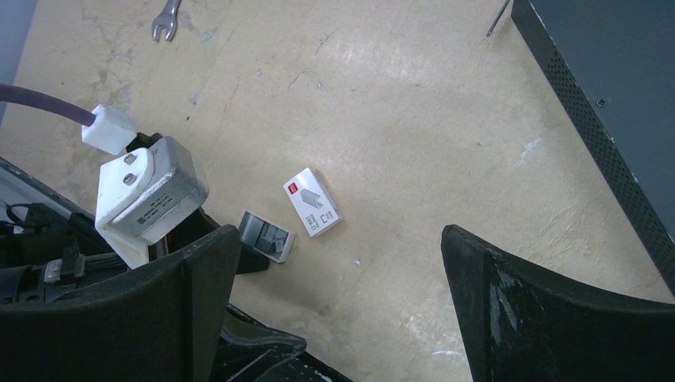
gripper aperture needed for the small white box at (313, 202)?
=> 3.3 cm.
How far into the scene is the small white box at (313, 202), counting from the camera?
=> 30.2 cm.
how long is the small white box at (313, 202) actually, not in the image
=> 5.6 cm.
